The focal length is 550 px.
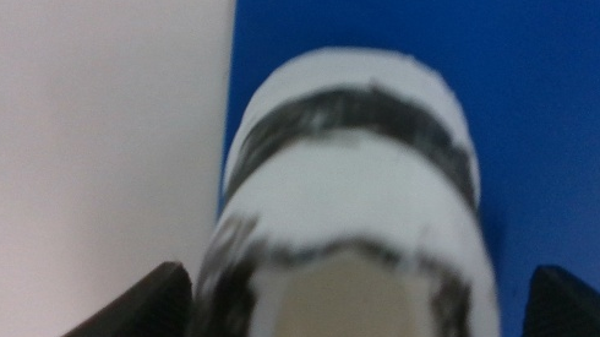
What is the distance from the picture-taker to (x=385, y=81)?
10.7 centimetres

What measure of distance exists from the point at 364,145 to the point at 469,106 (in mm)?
35

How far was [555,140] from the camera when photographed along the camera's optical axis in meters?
0.117

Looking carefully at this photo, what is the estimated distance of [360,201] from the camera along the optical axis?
0.278 ft

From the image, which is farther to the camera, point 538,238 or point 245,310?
point 538,238

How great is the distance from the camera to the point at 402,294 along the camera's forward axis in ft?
0.256

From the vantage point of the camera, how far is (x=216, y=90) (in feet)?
0.399

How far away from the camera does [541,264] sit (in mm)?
126

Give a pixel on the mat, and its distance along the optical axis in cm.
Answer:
(572, 86), 11.3 cm

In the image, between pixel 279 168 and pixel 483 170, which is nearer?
pixel 279 168

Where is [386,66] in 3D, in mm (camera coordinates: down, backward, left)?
(-21, -112, -18)

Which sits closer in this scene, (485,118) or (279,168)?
(279,168)

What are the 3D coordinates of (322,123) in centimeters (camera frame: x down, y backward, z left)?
(-0.8, -9.8, -0.4)

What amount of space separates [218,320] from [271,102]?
4.7 centimetres

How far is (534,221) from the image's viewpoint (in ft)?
0.404

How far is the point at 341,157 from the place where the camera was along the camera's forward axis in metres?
0.091

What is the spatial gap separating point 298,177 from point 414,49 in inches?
1.71

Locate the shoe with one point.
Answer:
(352, 147)

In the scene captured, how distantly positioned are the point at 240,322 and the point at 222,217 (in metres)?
0.022
